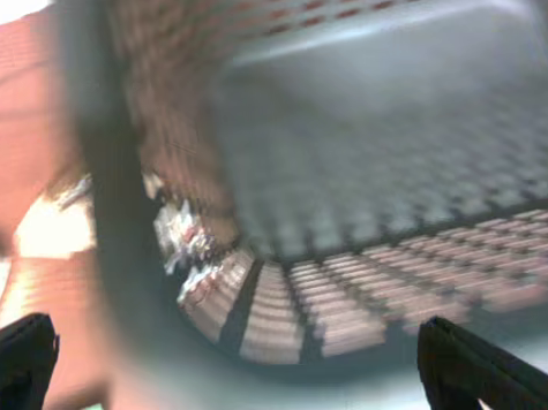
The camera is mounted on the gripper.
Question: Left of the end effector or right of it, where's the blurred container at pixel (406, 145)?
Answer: right

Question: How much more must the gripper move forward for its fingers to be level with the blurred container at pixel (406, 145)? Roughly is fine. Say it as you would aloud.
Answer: twenty-nine centimetres

